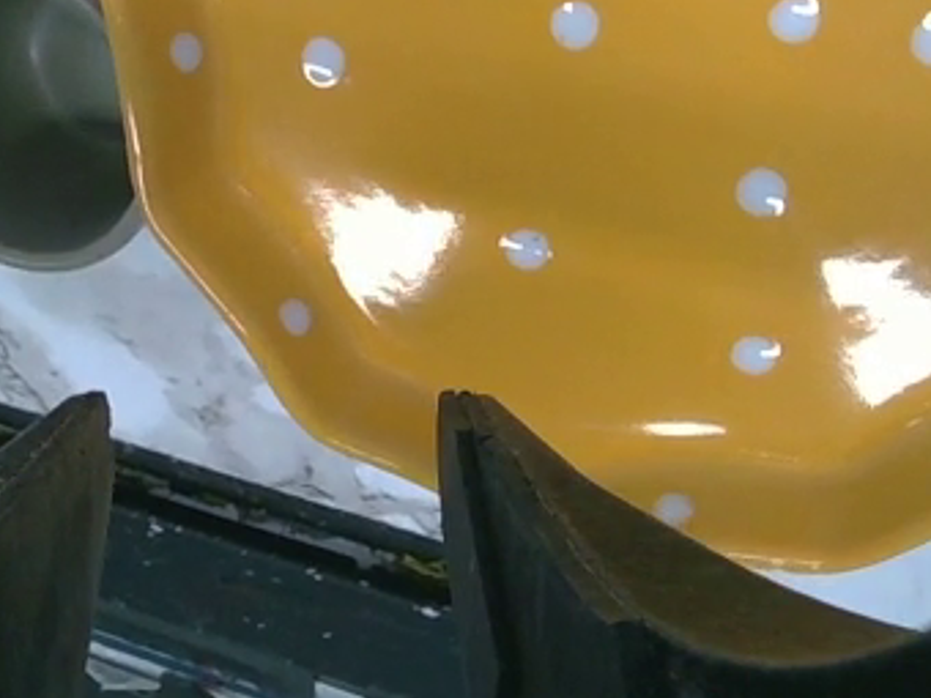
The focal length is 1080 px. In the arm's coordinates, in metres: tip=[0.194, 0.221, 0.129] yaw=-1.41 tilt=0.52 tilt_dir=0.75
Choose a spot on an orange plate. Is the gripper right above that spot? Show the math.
Orange plate: pixel (650, 31)
Spot straight below the gripper: (391, 249)
Gap right in the picture ≈ 0.042 m
Gap up in the picture ≈ 0.043 m
Picture right, in the arm's axes = (cos(yaw), sin(yaw)) = (cos(-1.41), sin(-1.41)) = (0.160, -0.987)
Picture up, in the arm's axes = (-sin(yaw), cos(yaw)) = (0.987, 0.160)
Move = gap right × picture right + gap up × picture up = 0.042 × (0.160, -0.987) + 0.043 × (0.987, 0.160) = (0.049, -0.035) m
Target = tip + move = (0.194, 0.221) + (0.049, -0.035) = (0.243, 0.186) m
Length of the move = √(0.049² + (-0.035)²) = 0.060 m
Lined up (within 0.02 m)? 0.060 ≥ 0.02, so no
